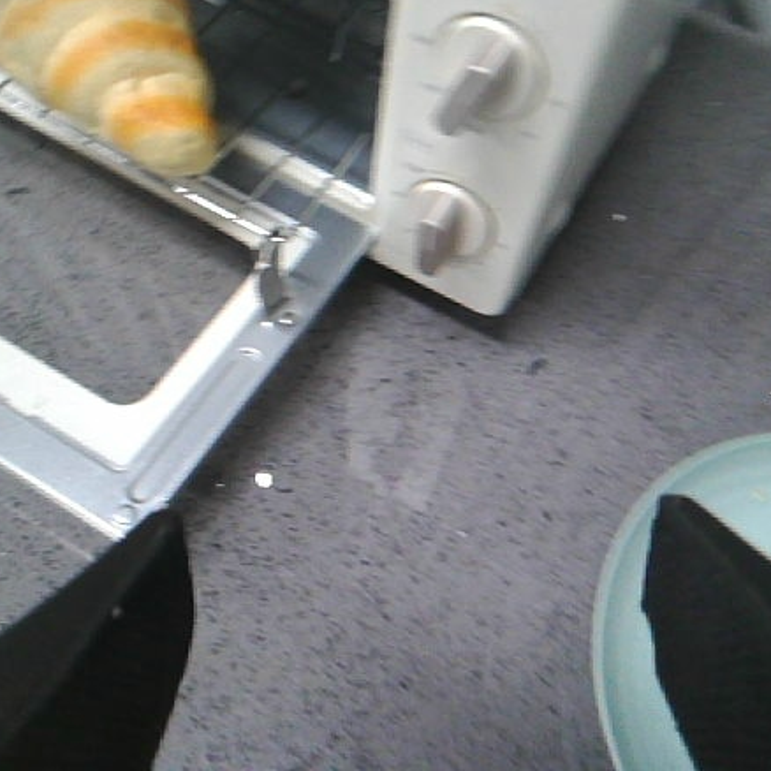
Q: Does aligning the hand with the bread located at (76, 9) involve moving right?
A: no
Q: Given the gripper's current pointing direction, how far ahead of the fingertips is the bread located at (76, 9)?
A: 24.1 centimetres
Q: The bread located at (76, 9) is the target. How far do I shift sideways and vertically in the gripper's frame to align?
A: left: 12.6 centimetres, up: 6.9 centimetres
